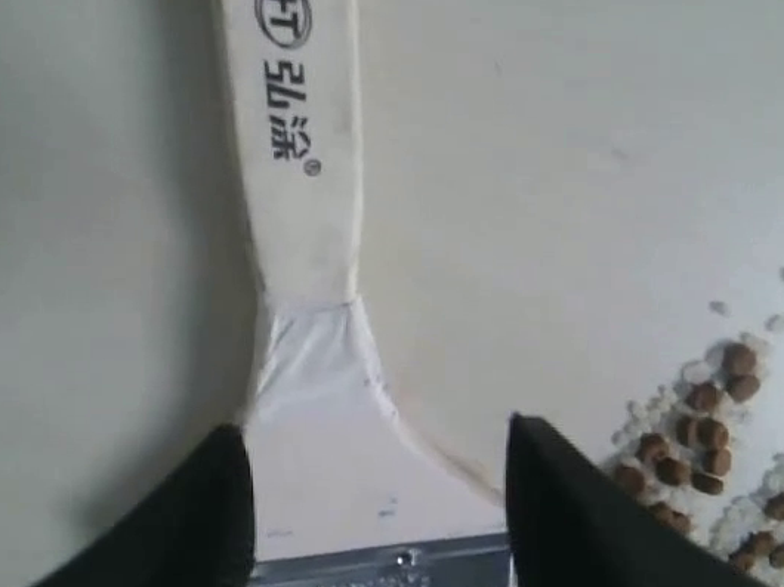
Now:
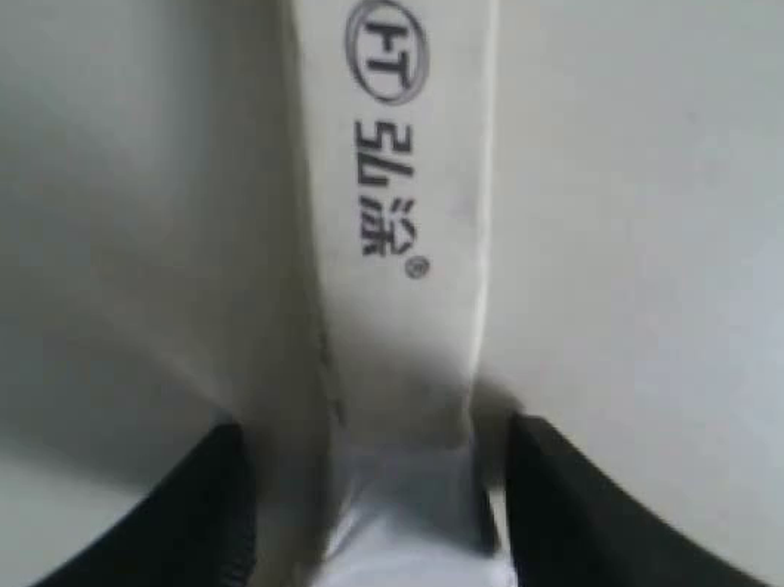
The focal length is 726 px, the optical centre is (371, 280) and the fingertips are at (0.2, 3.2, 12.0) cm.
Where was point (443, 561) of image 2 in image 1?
[342, 395]
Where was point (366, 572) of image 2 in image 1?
[288, 406]
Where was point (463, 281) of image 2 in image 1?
[345, 177]
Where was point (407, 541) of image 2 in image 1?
[315, 380]
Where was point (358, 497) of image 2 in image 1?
[278, 345]
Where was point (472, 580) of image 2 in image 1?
[364, 411]
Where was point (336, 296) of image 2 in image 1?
[255, 190]
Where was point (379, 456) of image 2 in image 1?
[291, 313]
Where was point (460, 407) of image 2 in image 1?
[348, 274]
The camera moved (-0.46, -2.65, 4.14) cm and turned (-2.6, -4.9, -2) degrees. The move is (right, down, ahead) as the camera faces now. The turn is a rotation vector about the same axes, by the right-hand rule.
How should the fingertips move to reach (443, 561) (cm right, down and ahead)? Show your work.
In image 1: (342, 395)
Lens distortion: small
Without the rotation = (342, 395) rotated by (2.6, 4.9, 2) degrees = (401, 361)
Parallax in y = 361 − 561 = -200 px
Pixels from centre = 361 − 280 = 81 px
Depth = (focal length × move down − pixels from centre × move ahead) ÷ parallax = (726 × (-2.65) − 81 × 4.14) ÷ (-200) = (-1923.9 − 335.34) ÷ (-200) = -2259.24 ÷ (-200) = 11.3 cm
Right of the camera = (x − centre x) × depth ÷ focal length = (443 − 371) × 11.3 ÷ 726 = 1.1 cm
Down from the camera = (y − centre y) × depth ÷ focal length = (561 − 280) × 11.3 ÷ 726 = 4.4 cm
From the fingertips = (right, down, depth) − fingertips = (1.1, 4.4, 11.3) − (0.2, 3.2, 12.0) = (0.9, 1.2, -0.7) cm
Between the fingers? yes
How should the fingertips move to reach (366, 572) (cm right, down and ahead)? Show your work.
In image 1: (288, 406)
Lens distortion: small
Without the rotation = (288, 406) rotated by (2.6, 4.9, 2) degrees = (347, 370)
Parallax in y = 370 − 572 = -202 px
Pixels from centre = 370 − 280 = 90 px
Depth = (focal length × move down − pixels from centre × move ahead) ÷ parallax = (726 × (-2.65) − 90 × 4.14) ÷ (-202) = (-1923.9 − 372.6) ÷ (-202) = -2296.5 ÷ (-202) = 11.4 cm
Right of the camera = (x − centre x) × depth ÷ focal length = (366 − 371) × 11.4 ÷ 726 = -0.1 cm
Down from the camera = (y − centre y) × depth ÷ focal length = (572 − 280) × 11.4 ÷ 726 = 4.6 cm
From the fingertips = (right, down, depth) − fingertips = (-0.1, 4.6, 11.4) − (0.2, 3.2, 12.0) = (-0.3, 1.4, -0.6) cm
Between the fingers? maybe
